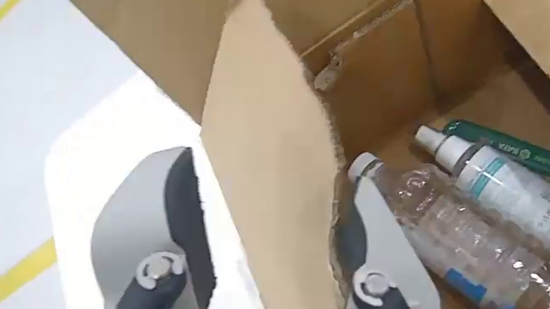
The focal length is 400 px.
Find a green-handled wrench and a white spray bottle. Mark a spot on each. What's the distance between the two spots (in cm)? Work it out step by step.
Green-handled wrench: at (542, 160), depth ≈ 29.7 cm
White spray bottle: at (506, 187), depth ≈ 26.7 cm
Offset across the image ≈ 5.0 cm
Depth offset = 29.7 - 26.7 = 3.0 cm
Straight-line distance = sqrt(offset across the image^2 + depth offset^2) = sqrt(5.0^2 + 3.0^2) = 5.8 cm
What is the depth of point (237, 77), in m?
0.204
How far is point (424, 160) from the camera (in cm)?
34.2
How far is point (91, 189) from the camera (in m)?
0.542
